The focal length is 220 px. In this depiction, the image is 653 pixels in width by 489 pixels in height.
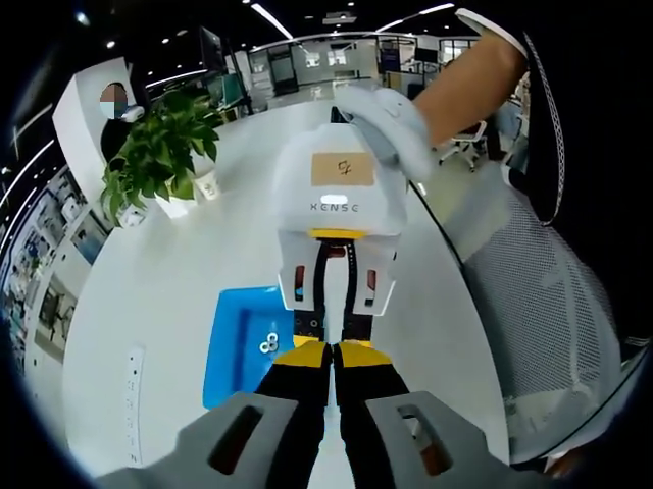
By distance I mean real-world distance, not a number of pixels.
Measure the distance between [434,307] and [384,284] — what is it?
0.170 meters

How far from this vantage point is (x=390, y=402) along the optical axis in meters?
0.052

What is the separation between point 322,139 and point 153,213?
0.804 m

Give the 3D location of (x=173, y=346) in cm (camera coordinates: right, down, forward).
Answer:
(-26.4, 17.2, 26.1)

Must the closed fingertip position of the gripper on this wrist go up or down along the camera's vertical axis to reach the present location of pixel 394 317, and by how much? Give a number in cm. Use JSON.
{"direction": "down", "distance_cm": 3.9}

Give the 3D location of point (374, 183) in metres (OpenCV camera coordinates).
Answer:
(0.017, -0.024, 0.081)

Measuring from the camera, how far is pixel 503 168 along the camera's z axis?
226 mm

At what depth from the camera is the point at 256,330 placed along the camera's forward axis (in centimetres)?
27.6

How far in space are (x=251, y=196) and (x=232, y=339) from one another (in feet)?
1.211

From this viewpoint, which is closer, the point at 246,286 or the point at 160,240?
the point at 246,286

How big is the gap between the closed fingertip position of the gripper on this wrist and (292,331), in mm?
175

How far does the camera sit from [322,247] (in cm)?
15.2

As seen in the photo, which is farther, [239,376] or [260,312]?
[260,312]

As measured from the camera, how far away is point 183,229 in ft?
1.541

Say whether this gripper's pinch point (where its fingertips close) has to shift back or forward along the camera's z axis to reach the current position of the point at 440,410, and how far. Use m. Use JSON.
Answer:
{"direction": "back", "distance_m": 0.072}

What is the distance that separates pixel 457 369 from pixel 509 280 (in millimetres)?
148

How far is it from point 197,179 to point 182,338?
1.328 ft

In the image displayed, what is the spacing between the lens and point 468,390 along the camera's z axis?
0.179 meters

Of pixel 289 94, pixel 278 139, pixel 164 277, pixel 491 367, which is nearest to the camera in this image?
pixel 491 367

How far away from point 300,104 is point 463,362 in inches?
64.57

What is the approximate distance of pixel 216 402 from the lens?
0.178 m

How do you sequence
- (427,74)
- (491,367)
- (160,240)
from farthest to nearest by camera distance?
(427,74)
(160,240)
(491,367)

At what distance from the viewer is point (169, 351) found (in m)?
0.254

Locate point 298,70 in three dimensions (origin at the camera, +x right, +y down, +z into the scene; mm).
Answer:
(-807, -4413, 4070)

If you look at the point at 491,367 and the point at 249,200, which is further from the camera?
the point at 249,200

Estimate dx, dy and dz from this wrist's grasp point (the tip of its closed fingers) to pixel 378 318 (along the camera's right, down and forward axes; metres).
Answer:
(0.060, 0.040, 0.156)

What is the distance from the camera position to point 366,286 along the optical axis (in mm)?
150
